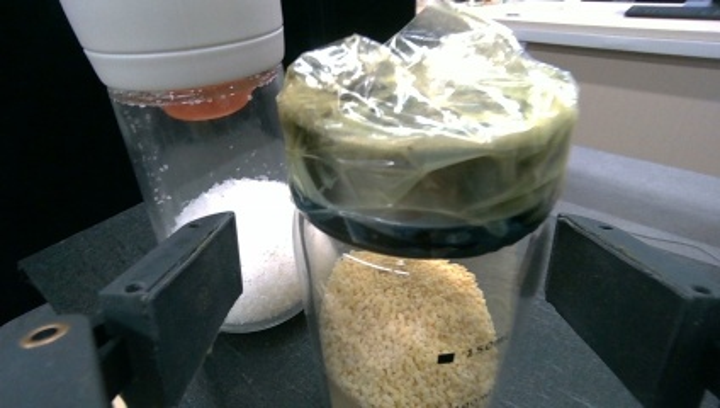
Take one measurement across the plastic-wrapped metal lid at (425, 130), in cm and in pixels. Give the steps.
Actual size ~ 4.6 cm
Edge pixels: (286, 130), (571, 130)
Size in pixels = 571 - 286 = 285 px
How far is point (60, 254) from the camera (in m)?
0.20
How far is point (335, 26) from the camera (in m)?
1.20
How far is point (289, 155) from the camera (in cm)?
6.8
